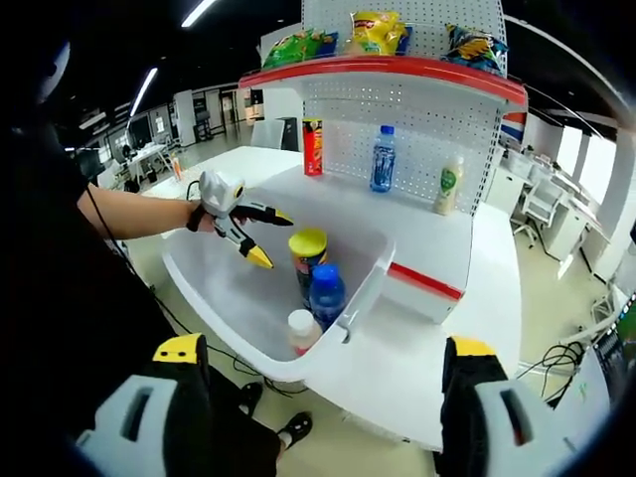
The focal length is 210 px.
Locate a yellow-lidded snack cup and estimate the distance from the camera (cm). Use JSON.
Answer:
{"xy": [306, 256], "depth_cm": 36.8}

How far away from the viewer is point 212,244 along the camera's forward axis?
472 millimetres

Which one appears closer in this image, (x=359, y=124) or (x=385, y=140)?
(x=385, y=140)

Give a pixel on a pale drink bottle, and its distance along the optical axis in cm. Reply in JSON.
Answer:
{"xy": [447, 188], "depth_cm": 48.7}

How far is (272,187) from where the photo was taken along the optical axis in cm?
67.2

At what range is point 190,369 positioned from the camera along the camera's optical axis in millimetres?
60

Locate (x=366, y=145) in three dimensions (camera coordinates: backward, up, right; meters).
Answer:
(-0.663, 0.322, 0.134)

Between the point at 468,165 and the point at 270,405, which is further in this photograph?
the point at 270,405

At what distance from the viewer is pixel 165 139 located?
4792 mm

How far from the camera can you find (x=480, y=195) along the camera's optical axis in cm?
51.2

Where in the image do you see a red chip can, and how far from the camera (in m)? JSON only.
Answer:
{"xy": [312, 147], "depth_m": 0.669}

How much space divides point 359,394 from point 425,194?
600mm

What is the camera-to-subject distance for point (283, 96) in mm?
2763

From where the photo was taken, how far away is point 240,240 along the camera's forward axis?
13.30 inches

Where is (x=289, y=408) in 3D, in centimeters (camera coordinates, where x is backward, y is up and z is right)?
(-82.4, -89.8, -19.8)

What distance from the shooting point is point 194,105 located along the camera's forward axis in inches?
191.91

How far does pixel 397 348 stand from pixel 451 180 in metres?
0.441

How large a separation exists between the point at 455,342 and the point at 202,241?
517 millimetres

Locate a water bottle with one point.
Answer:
(382, 159)

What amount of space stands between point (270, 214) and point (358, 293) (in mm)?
255

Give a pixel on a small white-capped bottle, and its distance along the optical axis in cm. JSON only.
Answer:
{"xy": [301, 329], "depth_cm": 28.2}

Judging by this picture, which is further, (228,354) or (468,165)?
(228,354)

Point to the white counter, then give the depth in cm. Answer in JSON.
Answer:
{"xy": [438, 249], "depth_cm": 42.7}
